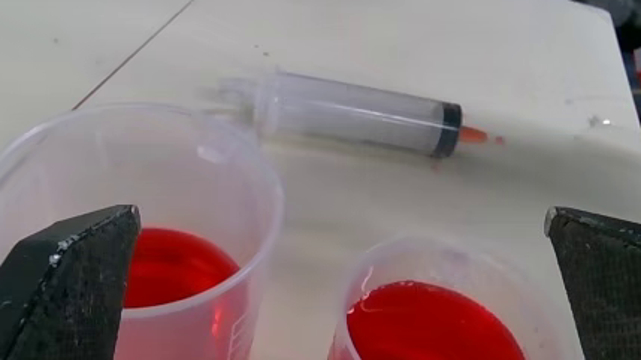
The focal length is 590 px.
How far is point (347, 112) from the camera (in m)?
0.363
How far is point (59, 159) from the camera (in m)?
0.196
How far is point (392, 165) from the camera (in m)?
0.370
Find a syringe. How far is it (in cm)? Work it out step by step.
Location: (289, 102)
Edge pixels: (224, 98), (477, 128)
Span in pixels = √((477 - 224)² + (128 - 98)²) = 255 px
Physical span ≈ 17.1 cm
Distance from the camera = focal length · physical span / span in pixels = 590 · 17.1 / 255 = 39.6 cm
